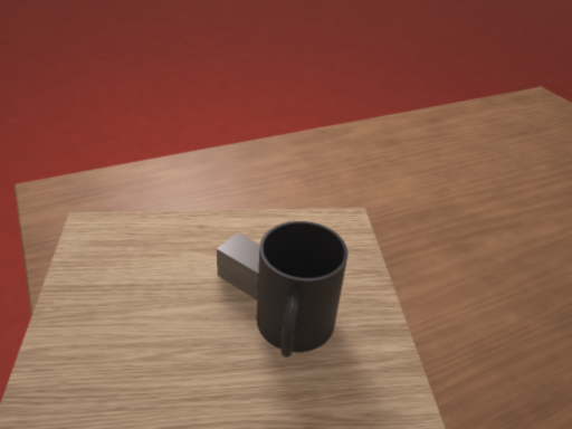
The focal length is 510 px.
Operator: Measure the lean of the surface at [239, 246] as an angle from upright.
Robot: 90°
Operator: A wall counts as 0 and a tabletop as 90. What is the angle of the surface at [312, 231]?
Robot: 0°
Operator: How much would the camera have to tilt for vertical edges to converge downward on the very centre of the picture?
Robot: 52°
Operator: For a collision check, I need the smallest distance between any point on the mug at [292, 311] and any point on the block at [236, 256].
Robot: 7 millimetres
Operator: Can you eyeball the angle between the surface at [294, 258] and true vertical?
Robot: 0°
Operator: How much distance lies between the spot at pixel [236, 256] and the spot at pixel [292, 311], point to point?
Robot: 132 millimetres
